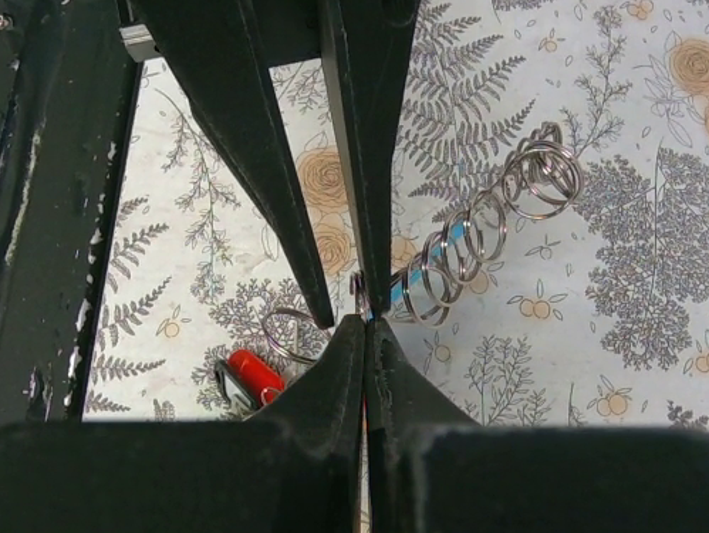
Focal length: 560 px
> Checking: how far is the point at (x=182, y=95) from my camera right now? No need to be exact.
Approximately 318 millimetres.
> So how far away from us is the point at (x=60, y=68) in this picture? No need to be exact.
Estimated at 319 millimetres.
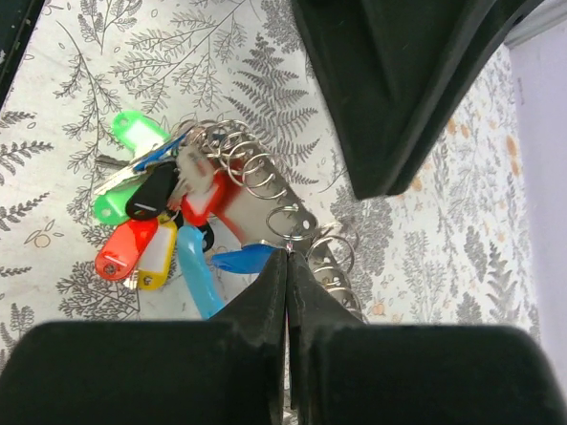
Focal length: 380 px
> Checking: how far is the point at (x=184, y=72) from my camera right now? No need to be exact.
Approximately 282 millimetres.
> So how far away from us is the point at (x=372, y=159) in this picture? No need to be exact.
Estimated at 132 millimetres.
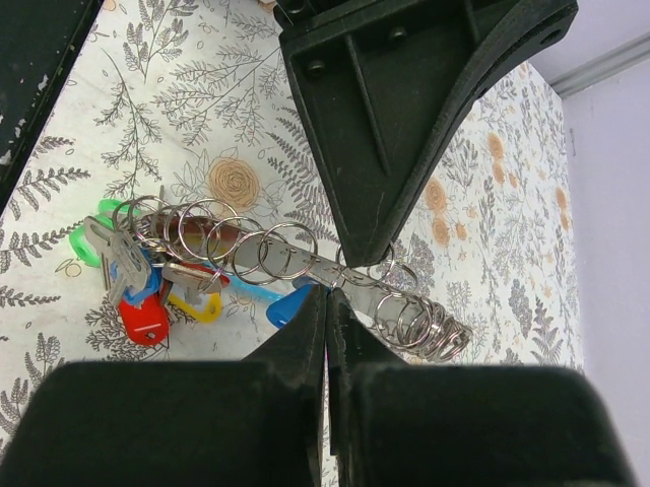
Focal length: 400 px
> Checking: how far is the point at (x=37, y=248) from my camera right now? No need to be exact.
Approximately 204 millimetres.
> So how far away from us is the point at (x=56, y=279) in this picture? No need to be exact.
Estimated at 206 millimetres.
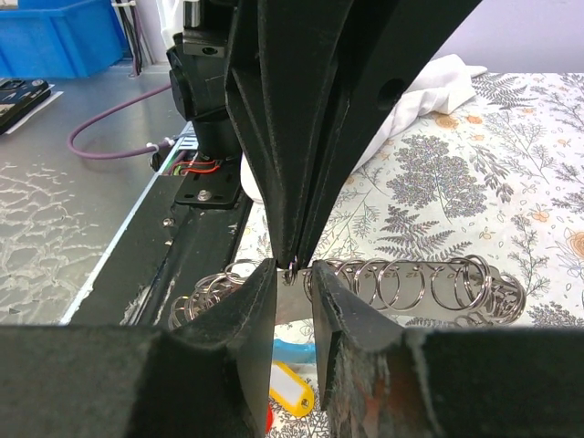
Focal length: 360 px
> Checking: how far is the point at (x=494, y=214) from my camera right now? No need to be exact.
Approximately 363 millimetres.
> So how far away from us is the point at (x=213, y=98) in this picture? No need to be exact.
Estimated at 360 millimetres.
